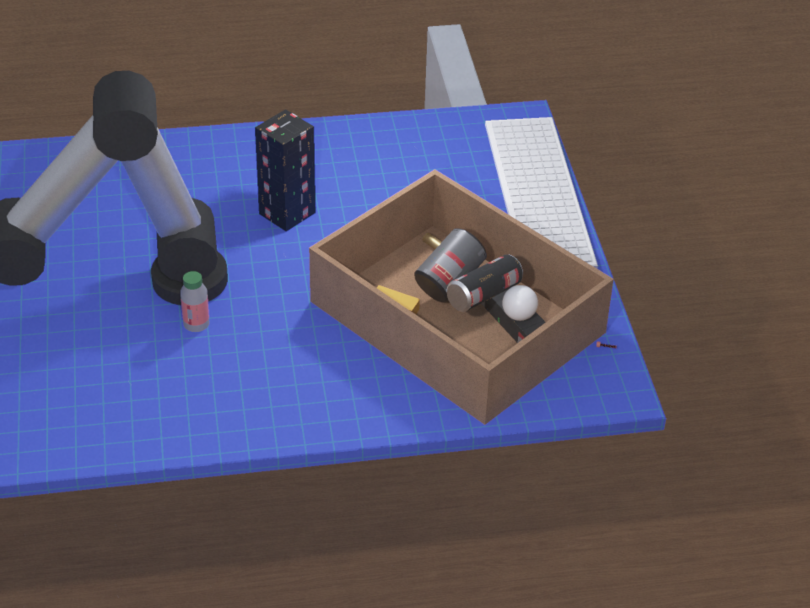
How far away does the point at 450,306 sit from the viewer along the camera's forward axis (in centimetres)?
275.6

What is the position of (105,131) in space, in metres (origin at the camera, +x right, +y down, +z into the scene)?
(-0.458, -0.263, 2.491)

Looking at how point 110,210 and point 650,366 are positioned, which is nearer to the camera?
point 110,210

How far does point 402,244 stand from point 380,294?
0.931 ft

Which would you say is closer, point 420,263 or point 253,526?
point 420,263

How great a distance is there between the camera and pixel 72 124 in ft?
15.247

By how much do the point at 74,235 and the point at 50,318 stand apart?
0.707 ft

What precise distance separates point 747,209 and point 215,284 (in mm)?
2114

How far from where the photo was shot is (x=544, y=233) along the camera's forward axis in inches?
113.38

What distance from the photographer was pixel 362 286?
2.621 meters

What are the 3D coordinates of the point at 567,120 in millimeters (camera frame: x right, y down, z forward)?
(469, -530, 4713)

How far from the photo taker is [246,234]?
2887mm

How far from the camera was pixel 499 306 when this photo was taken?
8.869 feet

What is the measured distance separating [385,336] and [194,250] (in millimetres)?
345

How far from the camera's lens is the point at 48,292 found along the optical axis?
2764 millimetres

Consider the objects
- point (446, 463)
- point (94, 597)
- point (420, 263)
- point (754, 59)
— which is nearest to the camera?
point (420, 263)

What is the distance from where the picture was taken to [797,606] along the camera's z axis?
3.455 m
